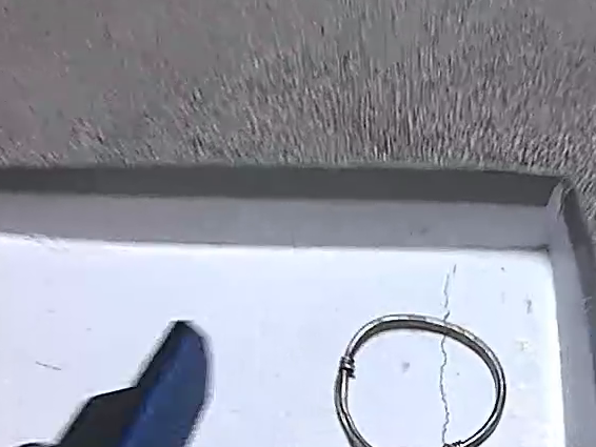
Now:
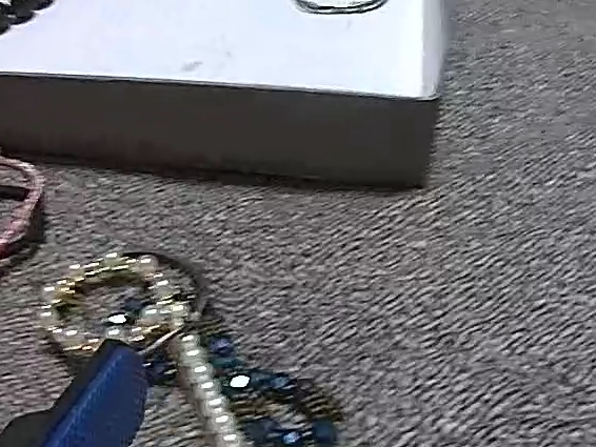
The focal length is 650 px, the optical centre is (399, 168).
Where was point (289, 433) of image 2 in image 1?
out of view
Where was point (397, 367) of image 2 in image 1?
out of view
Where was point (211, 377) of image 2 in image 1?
out of view
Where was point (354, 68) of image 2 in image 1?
out of view
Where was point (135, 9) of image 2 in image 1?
hidden
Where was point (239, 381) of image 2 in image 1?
out of view
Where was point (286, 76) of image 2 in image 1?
out of view
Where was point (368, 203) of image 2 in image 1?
out of view
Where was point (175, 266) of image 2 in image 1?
out of view
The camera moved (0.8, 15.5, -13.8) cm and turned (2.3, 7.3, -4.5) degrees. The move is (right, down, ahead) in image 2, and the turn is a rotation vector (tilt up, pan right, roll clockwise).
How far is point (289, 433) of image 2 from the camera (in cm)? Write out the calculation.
Match in image 1: out of view, so can't triangulate
Estimated depth ≈ 13.7 cm
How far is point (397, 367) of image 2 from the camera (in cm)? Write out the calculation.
Match in image 1: out of view, so can't triangulate
Estimated depth ≈ 15.8 cm
